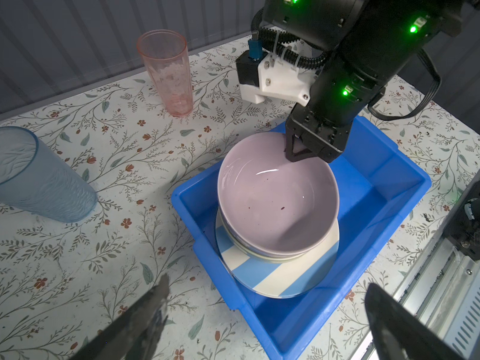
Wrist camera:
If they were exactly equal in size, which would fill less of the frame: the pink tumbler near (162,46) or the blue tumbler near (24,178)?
the pink tumbler

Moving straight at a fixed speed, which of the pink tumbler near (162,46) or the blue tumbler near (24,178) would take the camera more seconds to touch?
the pink tumbler

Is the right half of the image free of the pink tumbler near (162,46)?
yes

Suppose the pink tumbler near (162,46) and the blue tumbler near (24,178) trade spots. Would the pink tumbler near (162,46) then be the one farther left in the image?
yes

